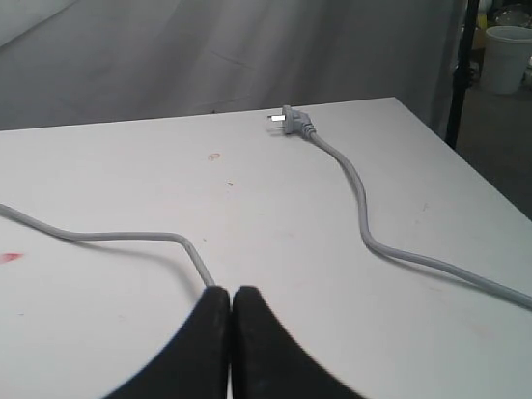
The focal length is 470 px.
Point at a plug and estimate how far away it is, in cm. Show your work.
Location: (296, 121)
Endpoints: (287, 135), (298, 110)
Apparent size = √((298 - 287)² + (135 - 110)²) = 27 px
True size ≈ 3.3 cm
Depth = focal length · true size / apparent size = 470 · 3.3 / 27 = 57.4 cm
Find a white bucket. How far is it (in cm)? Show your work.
Location: (509, 42)
Endpoints: (504, 94), (511, 27)
Apparent size = √((511 - 504)² + (94 - 27)²) = 67 px
True size ≈ 35.7 cm
Depth = focal length · true size / apparent size = 470 · 35.7 / 67 = 250.4 cm
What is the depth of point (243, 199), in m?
0.49
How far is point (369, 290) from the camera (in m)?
0.38
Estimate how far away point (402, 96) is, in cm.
100.8
